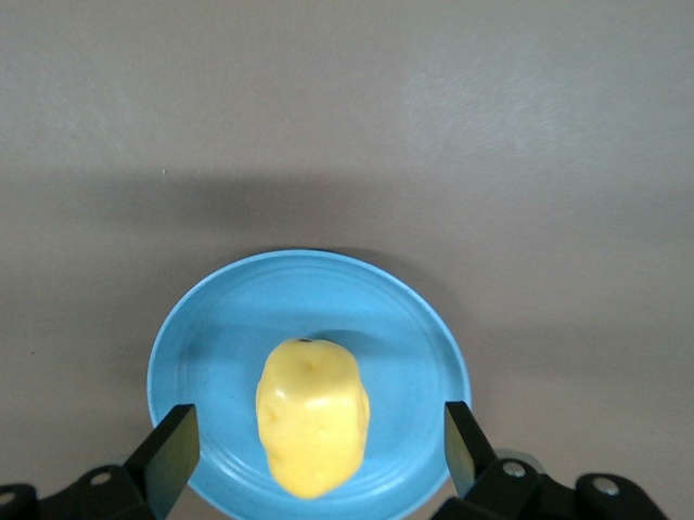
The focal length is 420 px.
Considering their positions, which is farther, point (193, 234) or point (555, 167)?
point (193, 234)

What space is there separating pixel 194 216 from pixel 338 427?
151 mm

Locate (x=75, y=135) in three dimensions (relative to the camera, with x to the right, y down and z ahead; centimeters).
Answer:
(-16.5, -7.6, 25.0)

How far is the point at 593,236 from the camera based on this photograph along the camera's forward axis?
0.243 m

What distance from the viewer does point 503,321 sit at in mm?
258

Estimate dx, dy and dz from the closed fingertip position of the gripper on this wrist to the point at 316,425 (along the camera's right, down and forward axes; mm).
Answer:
(-7, 28, 61)

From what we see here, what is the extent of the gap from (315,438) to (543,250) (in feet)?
0.554

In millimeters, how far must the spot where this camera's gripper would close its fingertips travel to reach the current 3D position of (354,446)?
81

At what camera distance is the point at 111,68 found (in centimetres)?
24.0

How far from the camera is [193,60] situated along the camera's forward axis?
23.6 centimetres

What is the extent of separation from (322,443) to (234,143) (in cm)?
17.7

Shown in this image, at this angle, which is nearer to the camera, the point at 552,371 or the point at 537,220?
the point at 537,220

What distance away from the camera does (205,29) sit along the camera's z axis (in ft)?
0.760

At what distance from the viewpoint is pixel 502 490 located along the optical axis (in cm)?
9.8

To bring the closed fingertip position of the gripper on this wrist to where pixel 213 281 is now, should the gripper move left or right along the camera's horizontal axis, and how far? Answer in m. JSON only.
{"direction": "left", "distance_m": 0.070}

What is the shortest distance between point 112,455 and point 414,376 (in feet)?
0.747

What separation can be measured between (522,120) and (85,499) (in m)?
0.246

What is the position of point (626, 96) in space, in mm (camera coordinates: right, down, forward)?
(150, -89, 225)

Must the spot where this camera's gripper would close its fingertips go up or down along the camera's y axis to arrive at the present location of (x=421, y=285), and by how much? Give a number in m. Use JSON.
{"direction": "up", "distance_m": 0.045}

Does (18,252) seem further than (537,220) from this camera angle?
Yes

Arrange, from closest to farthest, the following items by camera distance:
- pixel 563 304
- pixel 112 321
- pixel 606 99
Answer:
pixel 606 99 → pixel 563 304 → pixel 112 321

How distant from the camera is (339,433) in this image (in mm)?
227

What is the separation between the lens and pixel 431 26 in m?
0.224

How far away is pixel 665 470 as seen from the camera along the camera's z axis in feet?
0.900

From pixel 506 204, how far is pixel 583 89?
72 millimetres

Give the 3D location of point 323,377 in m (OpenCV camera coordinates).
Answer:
(-0.014, 0.064, 0.233)

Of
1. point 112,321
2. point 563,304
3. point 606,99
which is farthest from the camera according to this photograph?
point 112,321
